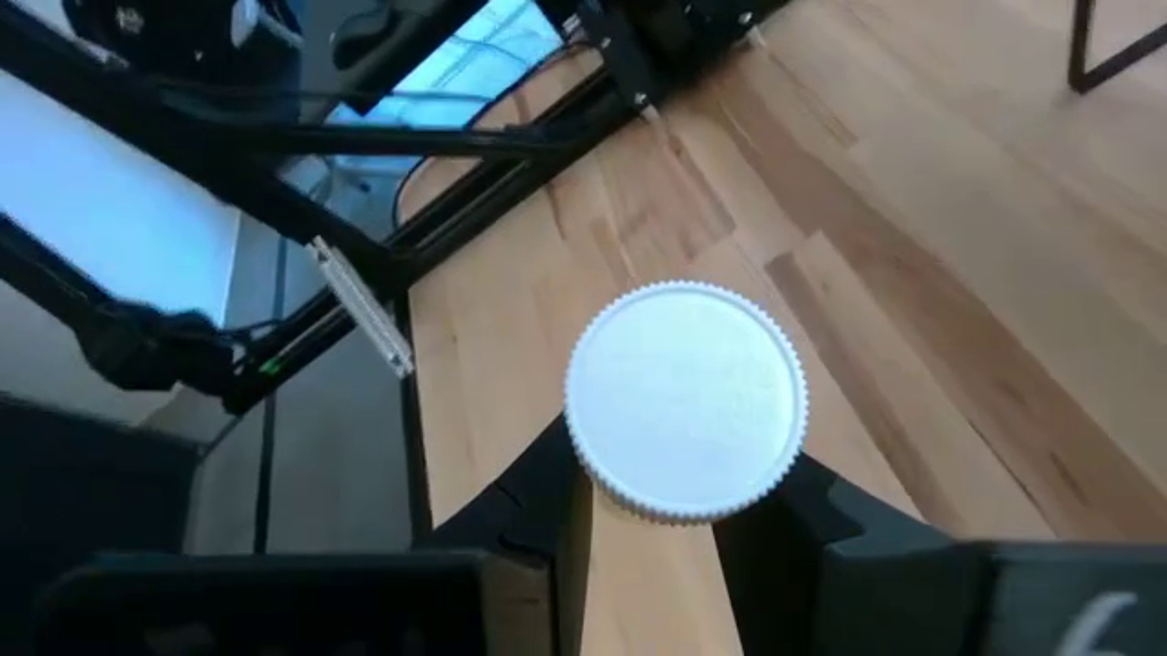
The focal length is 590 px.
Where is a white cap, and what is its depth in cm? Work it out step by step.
Location: (686, 383)
Opposite edges: (566, 402), (806, 402)
Apparent size = 806 - 566 = 240 px
True size ≈ 2.7 cm
Depth = focal length * true size / apparent size = 590 * 2.7 / 240 = 6.6 cm
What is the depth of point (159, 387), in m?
0.62
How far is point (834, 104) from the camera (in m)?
0.43
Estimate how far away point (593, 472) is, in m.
0.07
